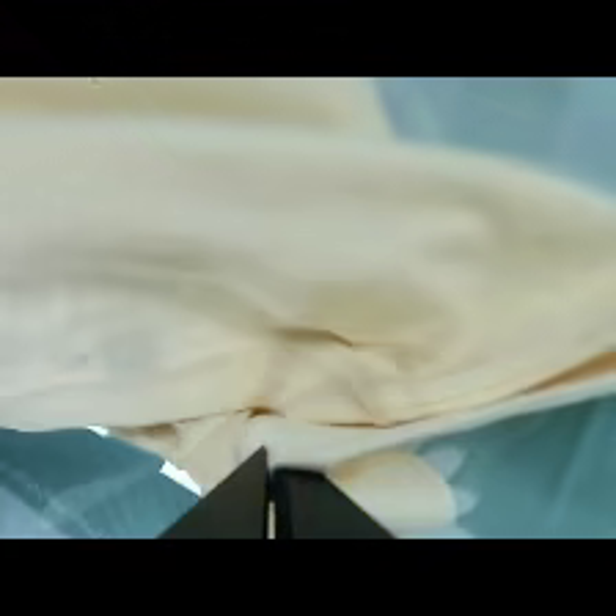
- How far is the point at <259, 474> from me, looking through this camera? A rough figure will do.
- Its depth is about 0.17 m.
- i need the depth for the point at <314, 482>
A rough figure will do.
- Estimated at 0.16 m.
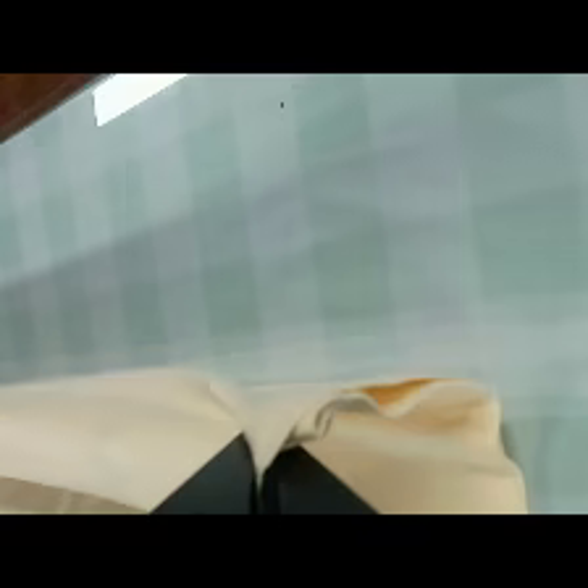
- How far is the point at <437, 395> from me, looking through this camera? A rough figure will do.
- Its depth is about 0.25 m.
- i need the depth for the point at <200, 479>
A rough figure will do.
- Estimated at 0.15 m.
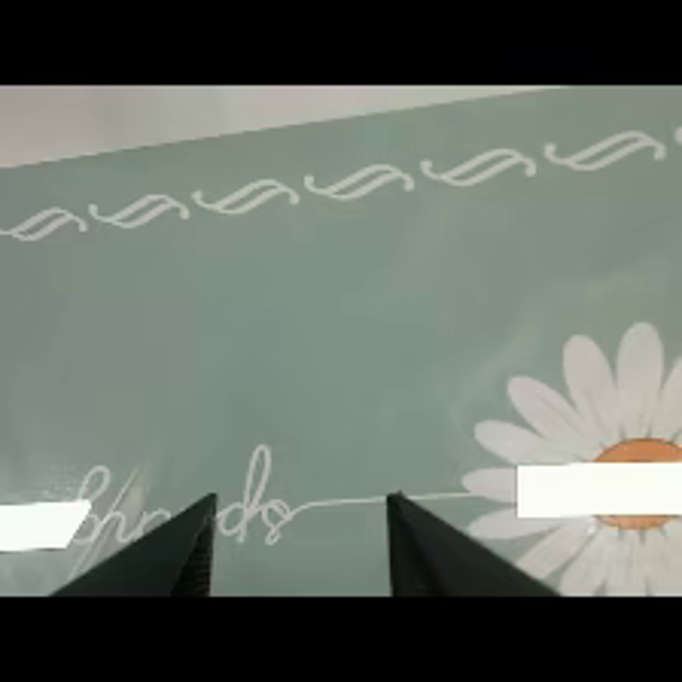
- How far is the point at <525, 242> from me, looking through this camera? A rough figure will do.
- Its depth is about 0.22 m.
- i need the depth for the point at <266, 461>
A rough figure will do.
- Estimated at 0.26 m.
